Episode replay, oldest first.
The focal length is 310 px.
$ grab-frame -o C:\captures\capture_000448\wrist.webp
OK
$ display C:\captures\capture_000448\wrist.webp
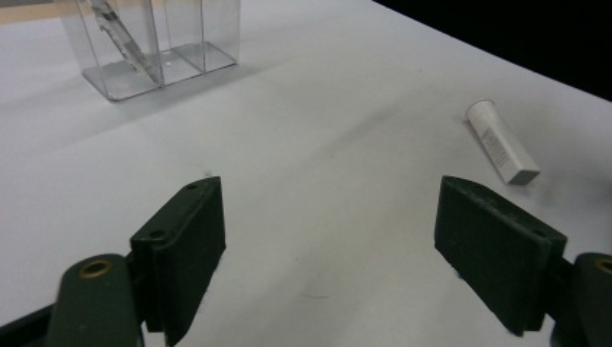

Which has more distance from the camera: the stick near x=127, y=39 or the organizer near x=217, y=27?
The organizer.
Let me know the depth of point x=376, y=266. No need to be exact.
7 inches.
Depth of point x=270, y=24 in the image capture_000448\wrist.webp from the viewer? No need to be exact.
16 inches.
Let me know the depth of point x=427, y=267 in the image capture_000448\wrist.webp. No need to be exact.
7 inches.
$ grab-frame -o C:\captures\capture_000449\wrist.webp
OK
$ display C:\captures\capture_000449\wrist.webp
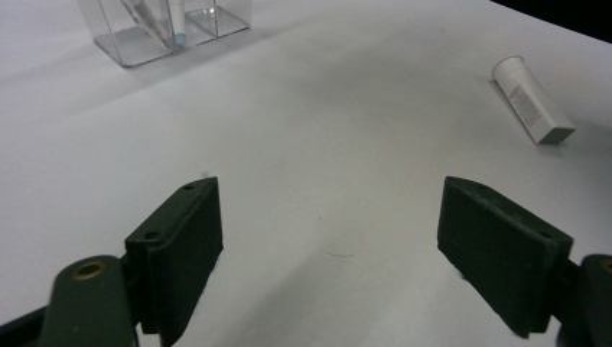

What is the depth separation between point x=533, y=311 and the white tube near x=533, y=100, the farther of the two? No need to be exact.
7 inches.
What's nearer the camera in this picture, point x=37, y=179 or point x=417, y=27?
Point x=37, y=179.
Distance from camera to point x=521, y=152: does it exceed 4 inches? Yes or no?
Yes.
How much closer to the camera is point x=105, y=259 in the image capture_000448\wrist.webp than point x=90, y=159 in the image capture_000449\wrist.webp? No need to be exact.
5 inches.
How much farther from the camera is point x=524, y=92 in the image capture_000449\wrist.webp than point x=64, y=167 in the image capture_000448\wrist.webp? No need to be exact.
2 inches.
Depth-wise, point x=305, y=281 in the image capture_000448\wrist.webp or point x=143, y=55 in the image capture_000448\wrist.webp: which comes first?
Point x=305, y=281 in the image capture_000448\wrist.webp.
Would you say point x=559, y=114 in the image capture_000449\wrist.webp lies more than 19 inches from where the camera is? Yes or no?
No.
